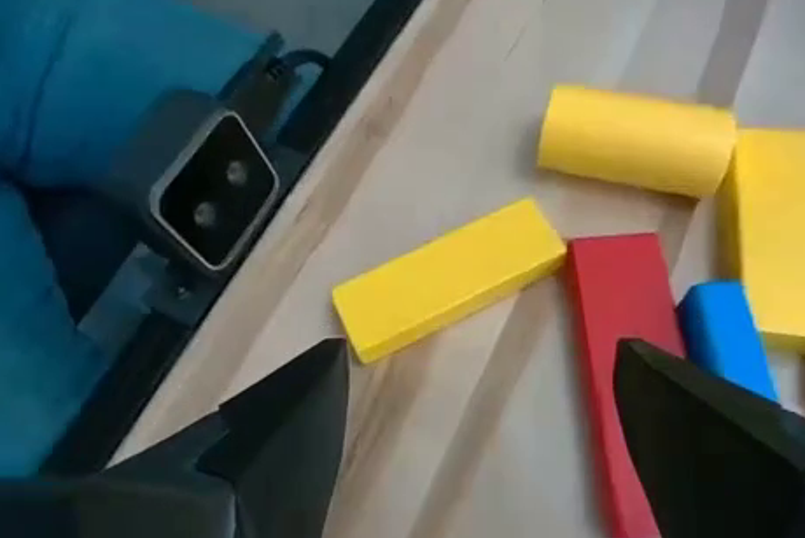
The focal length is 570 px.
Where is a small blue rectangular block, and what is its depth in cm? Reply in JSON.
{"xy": [714, 311], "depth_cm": 16.0}
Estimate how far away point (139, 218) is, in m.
0.164
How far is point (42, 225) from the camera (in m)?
0.579
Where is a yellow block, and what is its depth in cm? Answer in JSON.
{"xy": [434, 284], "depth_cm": 18.2}
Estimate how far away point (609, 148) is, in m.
0.187
